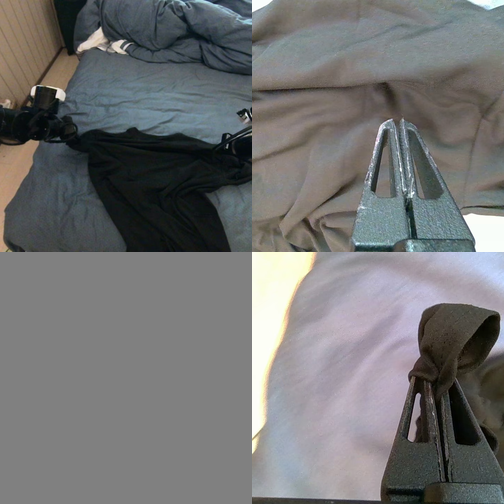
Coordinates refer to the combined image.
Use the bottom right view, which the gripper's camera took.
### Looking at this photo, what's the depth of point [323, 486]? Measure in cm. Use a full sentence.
Seen from the camera, point [323, 486] lies at a depth of 19.3cm.

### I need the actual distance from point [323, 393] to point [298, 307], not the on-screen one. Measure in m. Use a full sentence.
The distance from point [323, 393] to point [298, 307] is 0.075m.

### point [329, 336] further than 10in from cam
No.

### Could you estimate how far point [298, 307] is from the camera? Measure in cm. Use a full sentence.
From the lens, point [298, 307] is about 20.4cm away.

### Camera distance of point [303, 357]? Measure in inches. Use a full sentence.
Point [303, 357] lies at roughly 8.0in from the camera.

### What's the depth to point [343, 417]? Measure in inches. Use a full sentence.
The estimated depth of point [343, 417] from the camera is 7.7in.

